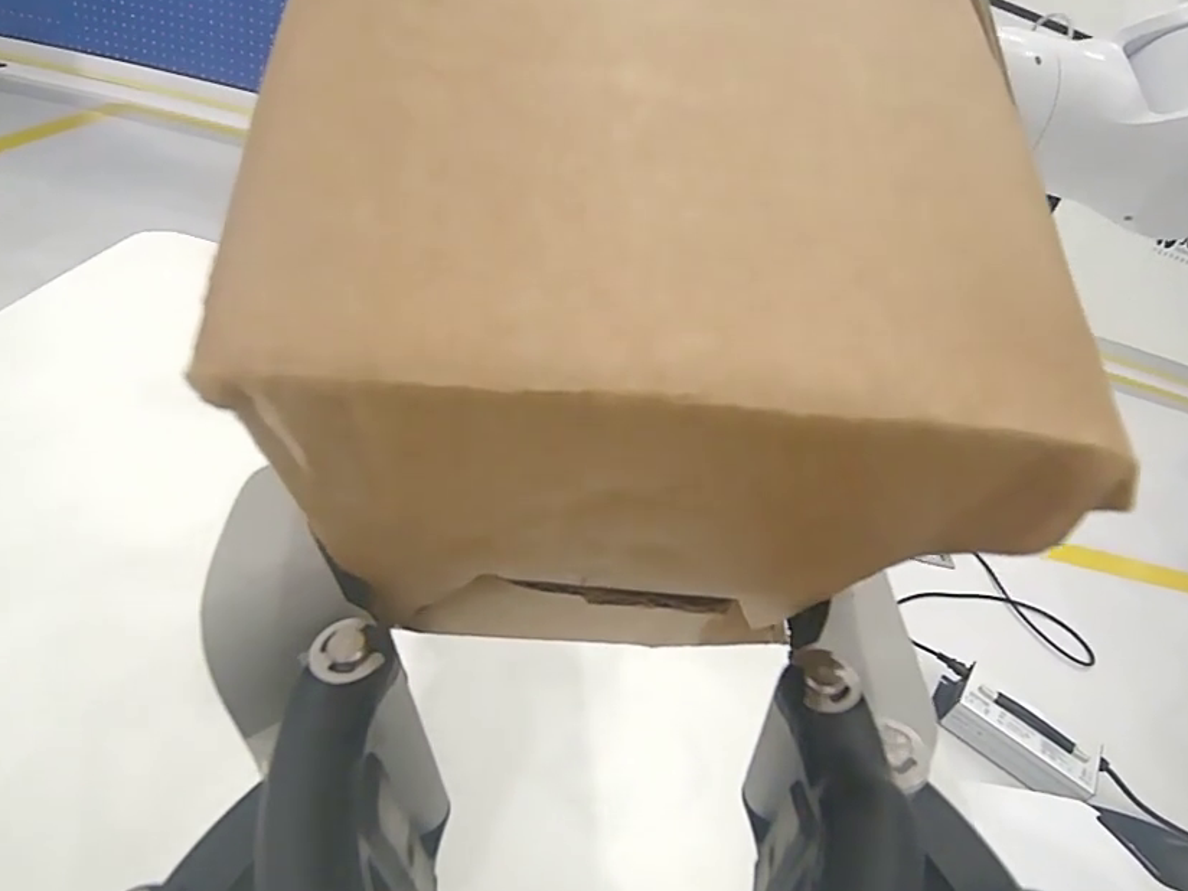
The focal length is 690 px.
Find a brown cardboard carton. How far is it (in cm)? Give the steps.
Location: (642, 289)
Edge pixels: (232, 197), (1085, 329)
Apparent size = sqrt((1085 - 232)^2 + (329 - 197)^2) = 863 px
Physical size ≈ 7.6 cm
Distance from the camera = focal length * physical size / apparent size = 690 * 7.6 / 863 = 6.1 cm
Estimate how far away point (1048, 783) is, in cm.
112.9
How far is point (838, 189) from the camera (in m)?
0.063
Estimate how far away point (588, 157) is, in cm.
6.1
